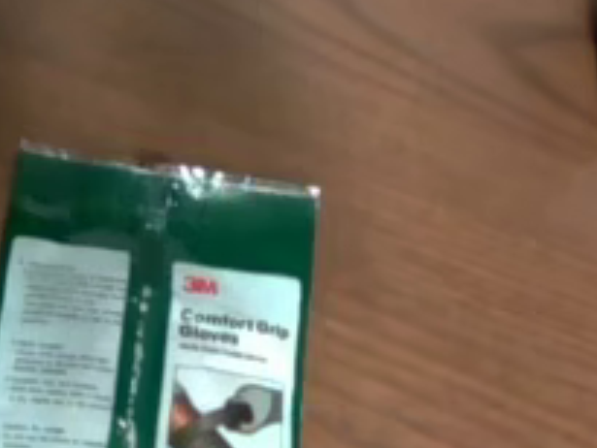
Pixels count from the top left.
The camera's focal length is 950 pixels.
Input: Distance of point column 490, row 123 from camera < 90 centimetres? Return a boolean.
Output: true
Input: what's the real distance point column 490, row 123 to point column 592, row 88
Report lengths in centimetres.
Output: roughly 7.6 centimetres
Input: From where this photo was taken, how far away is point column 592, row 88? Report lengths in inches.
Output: roughly 21.5 inches
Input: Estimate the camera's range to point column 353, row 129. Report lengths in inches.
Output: roughly 19.1 inches
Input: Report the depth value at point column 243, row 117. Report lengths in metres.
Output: roughly 0.467 metres
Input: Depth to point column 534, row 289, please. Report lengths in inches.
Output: roughly 19.3 inches
